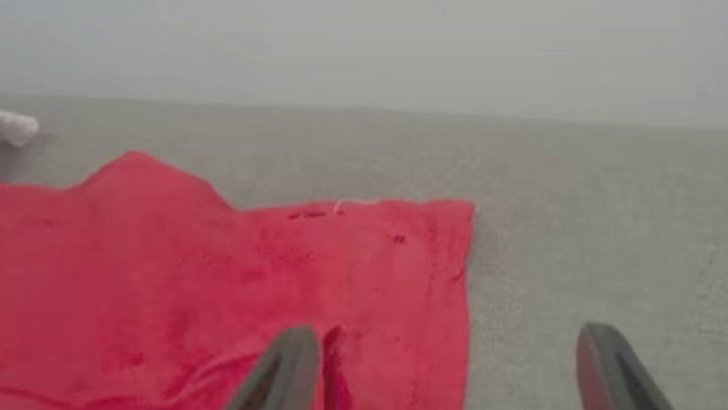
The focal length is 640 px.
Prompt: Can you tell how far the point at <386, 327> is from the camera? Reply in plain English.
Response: The depth is 24.0 cm.

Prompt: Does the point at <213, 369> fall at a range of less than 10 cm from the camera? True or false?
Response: False

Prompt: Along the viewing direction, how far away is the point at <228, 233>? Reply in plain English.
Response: Maybe 27.9 cm.

